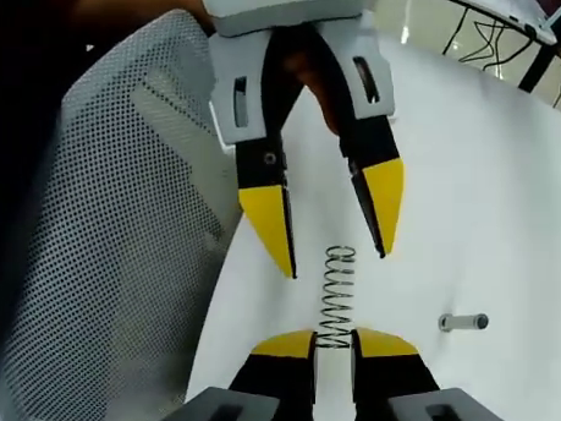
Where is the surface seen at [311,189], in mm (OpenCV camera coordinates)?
(29, -20, 244)

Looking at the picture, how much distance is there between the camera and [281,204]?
118 millimetres

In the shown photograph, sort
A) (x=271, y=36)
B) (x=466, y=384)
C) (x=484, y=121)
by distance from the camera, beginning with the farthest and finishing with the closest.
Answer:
(x=484, y=121) → (x=466, y=384) → (x=271, y=36)

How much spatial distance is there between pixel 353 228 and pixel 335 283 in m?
0.053

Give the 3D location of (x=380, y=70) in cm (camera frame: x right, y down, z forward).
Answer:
(4.6, -6.9, 10.6)

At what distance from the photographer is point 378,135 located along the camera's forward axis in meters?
0.109

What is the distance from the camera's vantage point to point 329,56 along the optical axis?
0.367 feet

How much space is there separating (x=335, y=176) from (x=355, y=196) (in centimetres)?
2.8

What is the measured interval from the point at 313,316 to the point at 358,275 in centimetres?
5.1

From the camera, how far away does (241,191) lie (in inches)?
4.73

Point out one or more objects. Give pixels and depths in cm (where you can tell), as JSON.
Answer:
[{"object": "mesh chair", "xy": [109, 235]}, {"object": "spring", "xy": [339, 295], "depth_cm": 19.6}]

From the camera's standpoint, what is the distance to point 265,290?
210 mm

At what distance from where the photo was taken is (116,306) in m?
0.164

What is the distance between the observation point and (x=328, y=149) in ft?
0.858

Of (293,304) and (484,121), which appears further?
(484,121)

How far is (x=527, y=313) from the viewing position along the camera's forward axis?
0.506 feet

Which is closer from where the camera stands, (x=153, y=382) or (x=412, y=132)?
(x=153, y=382)

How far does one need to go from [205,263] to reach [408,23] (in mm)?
2372
